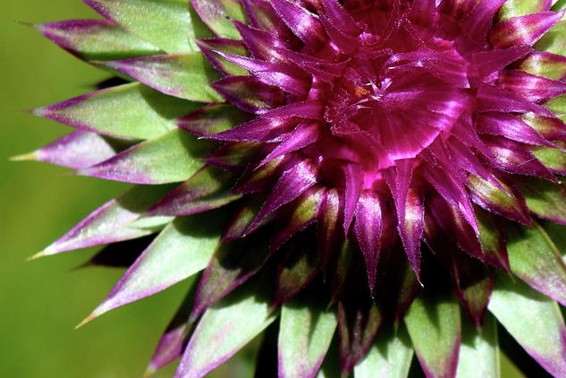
**Tell me how wide the magenta flower center is.**
0.4 inches.

**I want to know how far the magenta flower center is from the camera.
1) 3.7 inches 2) 1.9 inches**
1) 3.7 inches

**Depth of the radial petal arrangement from the viewer?
1) 3.6 inches 2) 11.7 inches 3) 21.0 inches 4) 6.5 inches**
1) 3.6 inches

